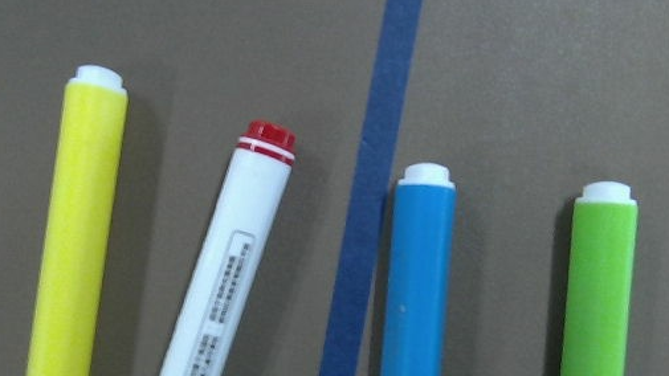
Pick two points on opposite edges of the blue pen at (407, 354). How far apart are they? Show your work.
Actual size ≈ 1.4 cm
Edges: (383, 352), (440, 357)
Size in pixels = √((440 - 383)² + (357 - 352)²) = 57 px
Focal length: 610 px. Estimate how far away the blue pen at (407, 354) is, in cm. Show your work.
Depth = focal length × actual size / size in pixels = 610 × 1.4 / 57 = 15.0 cm
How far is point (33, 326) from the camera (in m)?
0.16
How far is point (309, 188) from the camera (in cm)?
17.0
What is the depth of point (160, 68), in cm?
17.1
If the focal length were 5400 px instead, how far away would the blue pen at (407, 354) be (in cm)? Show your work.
Depth = focal length × actual size / size in pixels = 5400 × 1.4 / 57 = 132.6 cm
